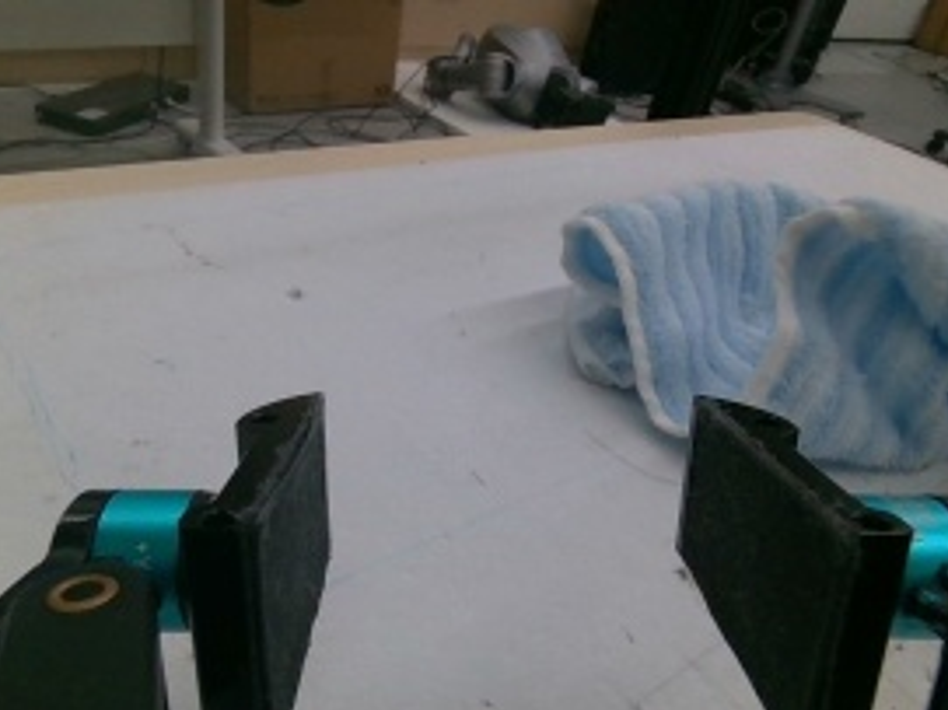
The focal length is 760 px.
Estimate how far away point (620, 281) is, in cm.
23.4
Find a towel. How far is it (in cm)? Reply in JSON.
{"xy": [844, 313], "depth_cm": 23.1}
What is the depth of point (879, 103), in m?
3.367
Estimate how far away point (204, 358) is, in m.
0.228
